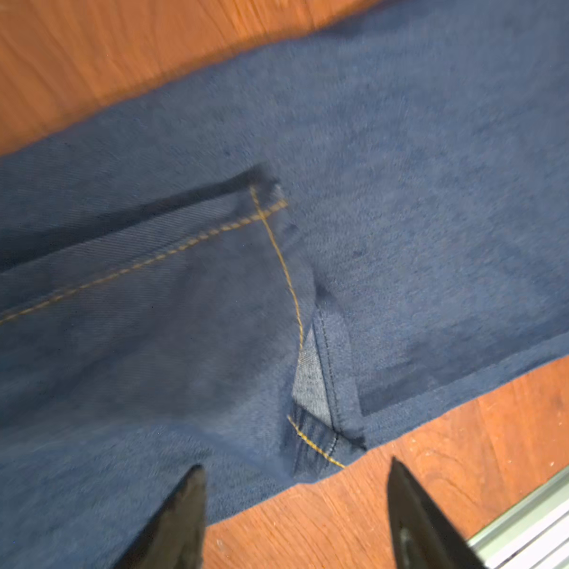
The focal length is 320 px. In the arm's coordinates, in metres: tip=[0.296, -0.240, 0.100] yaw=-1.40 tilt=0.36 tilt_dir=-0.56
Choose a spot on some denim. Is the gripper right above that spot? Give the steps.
Denim: pixel (463, 212)
Going straight down, the gripper lands at: (258, 362)
Error right in the picture ~ 0.122 m
Error up in the picture ~ 0.076 m
Picture right, in the arm's axes = (cos(yaw), sin(yaw)) = (cos(-1.40), sin(-1.40)) = (0.170, -0.985)
Picture up, in the arm's axes = (-sin(yaw), cos(yaw)) = (0.985, 0.170)
Move = error right * picture right + error up * picture up = 0.122 * (0.170, -0.985) + 0.076 * (0.985, 0.170) = (0.096, -0.107) m
Goal = tip + move = (0.296, -0.240) + (0.096, -0.107) = (0.392, -0.347) m
Length of the move = sqrt(0.096**2 + (-0.107)**2) = 0.144 m
Lined up (within 0.02 m)? 0.144 >= 0.02, so no
